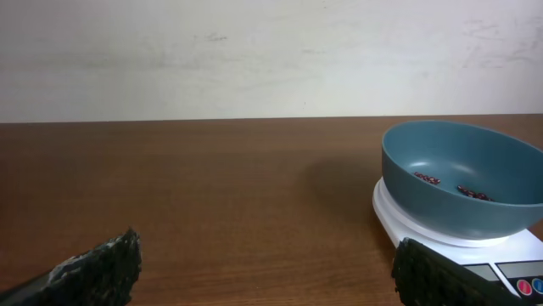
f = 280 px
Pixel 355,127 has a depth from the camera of 59.6 cm.
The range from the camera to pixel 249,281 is 27.4 cm.
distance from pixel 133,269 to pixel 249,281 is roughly 20.4 cm
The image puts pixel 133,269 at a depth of 9.2 cm.
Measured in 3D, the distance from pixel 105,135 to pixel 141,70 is 14.8 cm.
